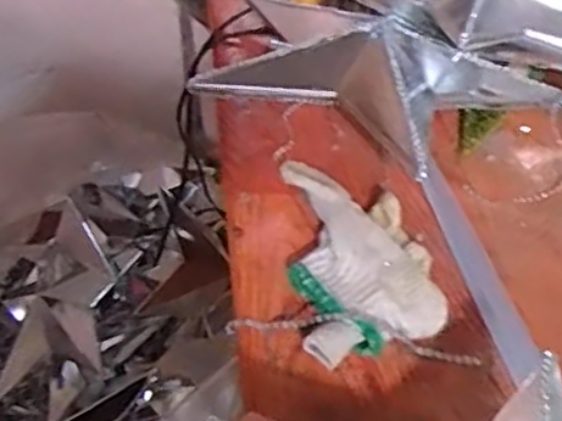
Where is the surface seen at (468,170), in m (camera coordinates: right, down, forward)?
(0.136, -0.029, 0.548)

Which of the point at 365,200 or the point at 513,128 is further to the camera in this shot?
the point at 513,128

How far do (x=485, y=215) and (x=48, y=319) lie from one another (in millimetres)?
588

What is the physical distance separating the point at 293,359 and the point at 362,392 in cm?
4.3

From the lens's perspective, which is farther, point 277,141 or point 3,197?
point 3,197

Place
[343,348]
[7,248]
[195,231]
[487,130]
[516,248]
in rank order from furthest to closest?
[195,231] > [7,248] > [487,130] > [516,248] > [343,348]

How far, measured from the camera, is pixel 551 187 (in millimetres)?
546

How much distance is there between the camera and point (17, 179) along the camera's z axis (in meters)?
0.896

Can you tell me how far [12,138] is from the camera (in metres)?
0.906

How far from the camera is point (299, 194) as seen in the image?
1.663 ft

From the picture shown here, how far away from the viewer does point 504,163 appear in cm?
55.5

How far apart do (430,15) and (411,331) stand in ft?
0.759

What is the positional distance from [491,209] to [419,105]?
3.69 inches

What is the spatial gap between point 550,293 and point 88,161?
1.946 feet

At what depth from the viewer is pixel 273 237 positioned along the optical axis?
48.6 centimetres

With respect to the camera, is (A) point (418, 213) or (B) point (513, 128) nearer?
(A) point (418, 213)

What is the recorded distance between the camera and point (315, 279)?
17.23 inches

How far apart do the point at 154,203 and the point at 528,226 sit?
23.16 inches

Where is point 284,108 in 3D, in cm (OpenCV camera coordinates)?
(0.3, -7.6, 56.1)

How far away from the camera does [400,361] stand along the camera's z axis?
1.421ft

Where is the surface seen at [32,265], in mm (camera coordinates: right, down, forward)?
(-317, 71, 956)

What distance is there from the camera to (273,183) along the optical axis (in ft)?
1.677

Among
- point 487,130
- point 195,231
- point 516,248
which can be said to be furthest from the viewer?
point 195,231
